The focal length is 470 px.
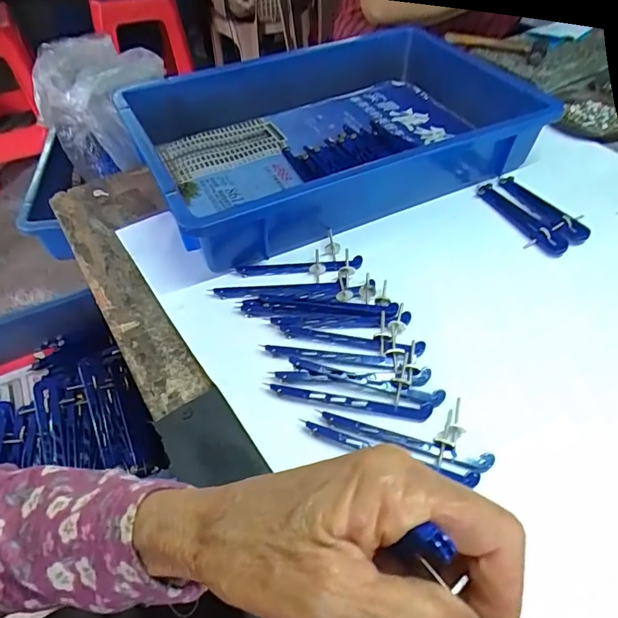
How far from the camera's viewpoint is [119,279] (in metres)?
0.46

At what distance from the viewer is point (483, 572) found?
13.7cm

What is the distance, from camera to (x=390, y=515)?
13.5 centimetres

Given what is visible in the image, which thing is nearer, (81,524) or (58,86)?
(81,524)

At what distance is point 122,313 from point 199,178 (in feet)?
0.68

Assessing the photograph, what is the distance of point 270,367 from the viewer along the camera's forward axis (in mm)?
373

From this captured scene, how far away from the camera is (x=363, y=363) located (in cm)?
37.6

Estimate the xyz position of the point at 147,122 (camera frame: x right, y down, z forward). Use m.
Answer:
(-0.213, -0.246, 0.615)

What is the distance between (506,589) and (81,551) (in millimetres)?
151

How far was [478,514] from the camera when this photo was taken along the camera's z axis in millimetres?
135

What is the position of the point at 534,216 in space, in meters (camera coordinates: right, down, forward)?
(0.239, -0.098, 0.493)

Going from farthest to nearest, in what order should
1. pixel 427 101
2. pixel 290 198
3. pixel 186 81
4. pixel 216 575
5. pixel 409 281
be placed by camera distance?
1. pixel 427 101
2. pixel 186 81
3. pixel 409 281
4. pixel 290 198
5. pixel 216 575

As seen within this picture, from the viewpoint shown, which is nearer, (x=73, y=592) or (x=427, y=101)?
(x=73, y=592)

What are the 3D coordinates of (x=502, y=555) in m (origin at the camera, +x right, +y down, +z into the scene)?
(0.056, 0.071, 0.134)

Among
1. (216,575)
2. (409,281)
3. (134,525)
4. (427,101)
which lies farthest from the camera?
(427,101)

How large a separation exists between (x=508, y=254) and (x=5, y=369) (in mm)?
614

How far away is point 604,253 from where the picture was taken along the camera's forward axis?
466 millimetres

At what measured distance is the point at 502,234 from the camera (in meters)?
0.47

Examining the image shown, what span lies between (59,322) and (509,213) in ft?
1.81

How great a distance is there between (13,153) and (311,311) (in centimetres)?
204.3

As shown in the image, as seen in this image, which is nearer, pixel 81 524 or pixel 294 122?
pixel 81 524

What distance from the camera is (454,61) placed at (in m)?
0.66

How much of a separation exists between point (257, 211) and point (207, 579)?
0.30 meters
